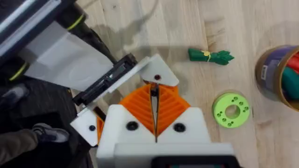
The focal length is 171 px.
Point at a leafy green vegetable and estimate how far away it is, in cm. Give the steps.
Pixel: (210, 56)
Opposite edges: (189, 55), (234, 58)
Span in pixels = sqrt((234 - 189)^2 + (58 - 55)^2) = 45 px
Real span: about 10.0 cm
Distance from the camera = focal length * real span / span in pixels = 171 * 10.0 / 45 = 38.0 cm
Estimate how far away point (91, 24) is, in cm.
40.8
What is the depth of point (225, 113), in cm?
43.8
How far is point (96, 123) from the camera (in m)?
0.264
